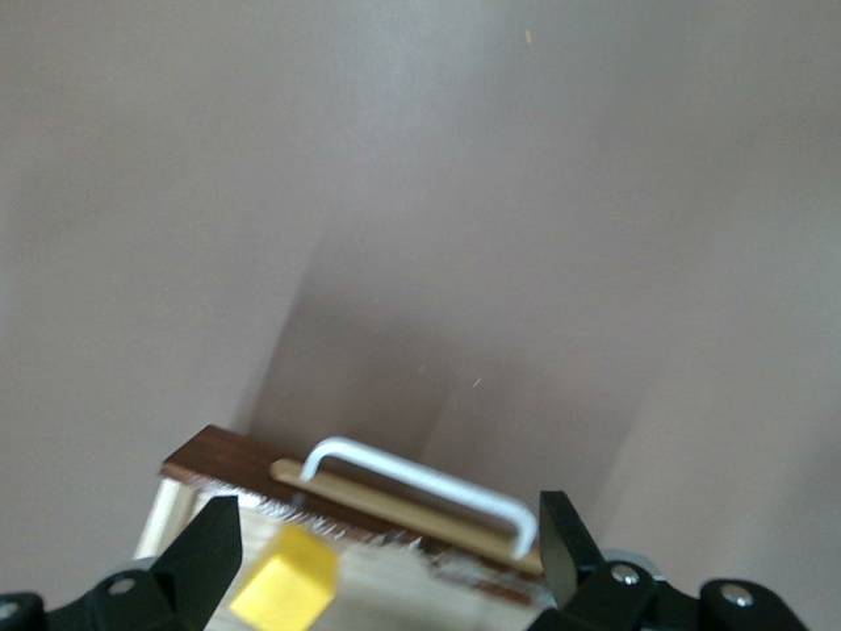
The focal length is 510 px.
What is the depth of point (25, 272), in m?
0.451
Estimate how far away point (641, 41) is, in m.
0.444
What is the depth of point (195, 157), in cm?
44.3
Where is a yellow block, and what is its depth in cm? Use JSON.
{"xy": [287, 590], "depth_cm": 32.7}
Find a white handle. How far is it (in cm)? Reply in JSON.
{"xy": [384, 463], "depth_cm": 34.1}
